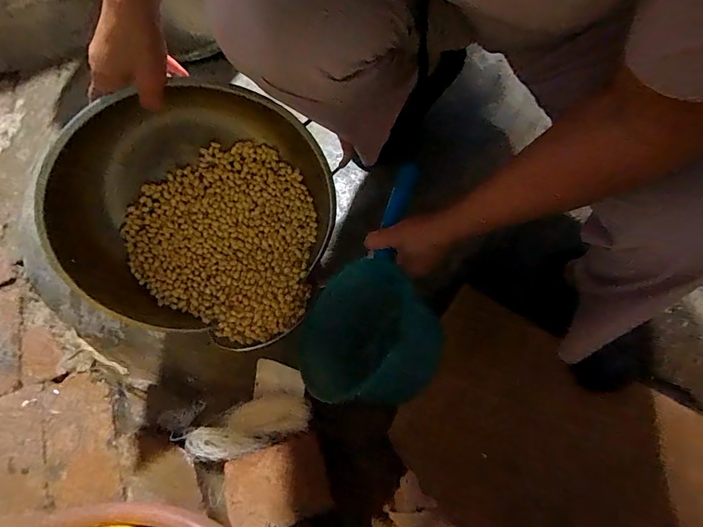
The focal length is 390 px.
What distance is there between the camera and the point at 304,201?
59.6cm

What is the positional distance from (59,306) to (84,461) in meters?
0.287

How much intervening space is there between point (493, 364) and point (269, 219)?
46.4cm

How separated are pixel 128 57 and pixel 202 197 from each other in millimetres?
233

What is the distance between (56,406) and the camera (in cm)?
67.5

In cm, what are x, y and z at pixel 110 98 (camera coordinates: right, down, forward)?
(-24.1, -16.5, 39.3)

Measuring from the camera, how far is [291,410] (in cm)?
64.4

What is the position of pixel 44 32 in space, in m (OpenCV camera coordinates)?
(-0.856, -0.645, 1.096)

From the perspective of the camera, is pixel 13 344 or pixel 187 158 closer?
pixel 187 158

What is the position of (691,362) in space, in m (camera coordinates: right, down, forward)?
(0.551, 0.161, 0.637)

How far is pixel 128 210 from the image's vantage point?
551 mm

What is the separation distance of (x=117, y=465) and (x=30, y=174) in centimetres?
66.4

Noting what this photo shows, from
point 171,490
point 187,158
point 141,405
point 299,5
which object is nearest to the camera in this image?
point 299,5

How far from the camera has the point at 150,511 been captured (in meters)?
0.596

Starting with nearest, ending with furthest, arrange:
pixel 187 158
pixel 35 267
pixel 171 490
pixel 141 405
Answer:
pixel 187 158
pixel 171 490
pixel 141 405
pixel 35 267

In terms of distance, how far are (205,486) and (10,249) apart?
2.075 ft

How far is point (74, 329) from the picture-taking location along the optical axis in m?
0.732

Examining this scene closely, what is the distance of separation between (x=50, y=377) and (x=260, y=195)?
514 millimetres

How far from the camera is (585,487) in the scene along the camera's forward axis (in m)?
0.701

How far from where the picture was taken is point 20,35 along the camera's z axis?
1.111 meters

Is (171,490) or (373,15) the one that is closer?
(373,15)

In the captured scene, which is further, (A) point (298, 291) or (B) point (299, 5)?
(A) point (298, 291)

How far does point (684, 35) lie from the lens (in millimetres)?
196
